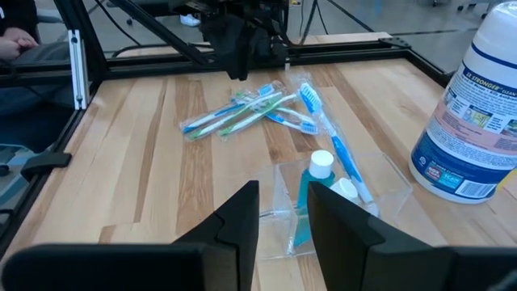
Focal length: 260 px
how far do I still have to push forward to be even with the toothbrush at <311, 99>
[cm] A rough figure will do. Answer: about 16 centimetres
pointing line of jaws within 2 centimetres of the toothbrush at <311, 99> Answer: no
